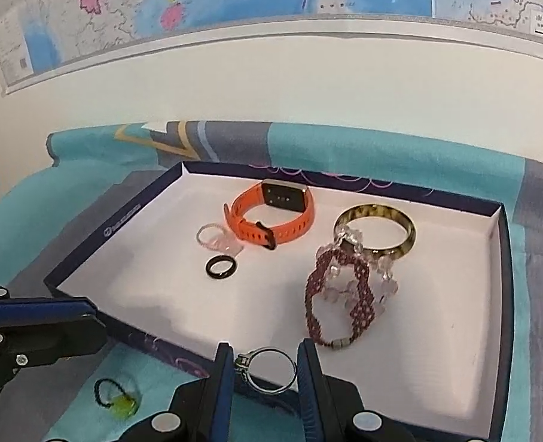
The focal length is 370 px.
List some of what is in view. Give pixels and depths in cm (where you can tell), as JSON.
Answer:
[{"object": "dark red beaded bracelet", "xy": [335, 296]}, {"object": "pink ring", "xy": [216, 236]}, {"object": "yellow-brown bangle", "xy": [374, 227]}, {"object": "yellow-green pendant", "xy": [119, 403], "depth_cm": 17.1}, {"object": "silver ring", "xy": [272, 371]}, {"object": "black ring", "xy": [222, 268]}]

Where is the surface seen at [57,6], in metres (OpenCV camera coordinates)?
(-0.318, -0.338, 0.419)

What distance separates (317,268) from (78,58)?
48.4 centimetres

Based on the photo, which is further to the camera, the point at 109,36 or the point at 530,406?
the point at 109,36

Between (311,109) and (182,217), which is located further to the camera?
(311,109)

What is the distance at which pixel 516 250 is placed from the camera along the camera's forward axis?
232 millimetres

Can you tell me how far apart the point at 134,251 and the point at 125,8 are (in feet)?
1.040

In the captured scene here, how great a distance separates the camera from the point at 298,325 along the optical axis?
21.2 cm

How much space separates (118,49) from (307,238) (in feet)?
1.200

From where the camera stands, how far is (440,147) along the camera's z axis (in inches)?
11.99

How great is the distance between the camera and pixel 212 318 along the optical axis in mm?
225

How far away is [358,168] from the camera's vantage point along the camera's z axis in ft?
1.127

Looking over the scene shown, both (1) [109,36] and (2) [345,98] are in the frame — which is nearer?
(2) [345,98]

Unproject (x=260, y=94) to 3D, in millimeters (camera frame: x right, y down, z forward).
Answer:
(-11, -135, 376)

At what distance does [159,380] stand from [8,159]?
33.38 inches

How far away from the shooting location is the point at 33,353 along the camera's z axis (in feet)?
0.370

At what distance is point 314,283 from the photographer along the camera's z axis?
8.72 inches

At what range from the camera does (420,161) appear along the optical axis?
31.2 centimetres
